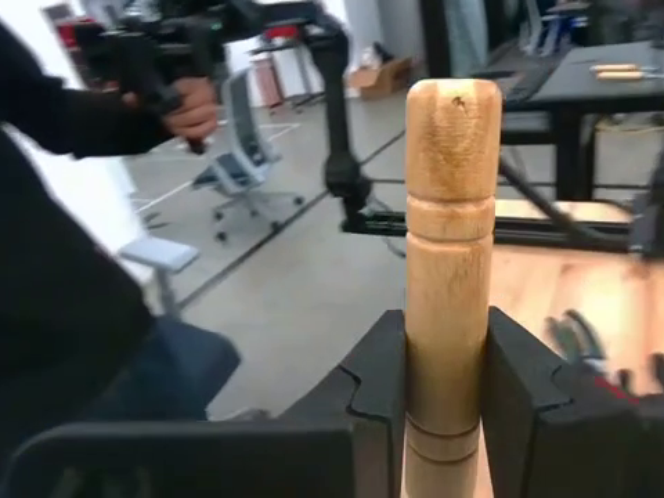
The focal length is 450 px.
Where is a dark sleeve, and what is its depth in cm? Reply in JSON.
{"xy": [103, 125], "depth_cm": 64.0}
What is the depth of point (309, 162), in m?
4.115
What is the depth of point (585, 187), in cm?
129.5
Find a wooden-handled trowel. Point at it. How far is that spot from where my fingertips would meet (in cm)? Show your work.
Where the fingertips would meet: pixel (435, 328), depth ≈ 10.9 cm
Wooden-handled trowel: pixel (451, 208), depth ≈ 7.7 cm
Forward = object depth − fingertip depth = 7.7 − 10.9 = -3.2 cm
Right of the fingertips ≈ 0.0 cm
Down from the fingertips ≈ -2.6 cm
Straight-line distance = √(forward² + right² + down²) = √((-3.2)² + 0.0² + (-2.6)²) = 4.1 cm
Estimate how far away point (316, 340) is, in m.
1.982
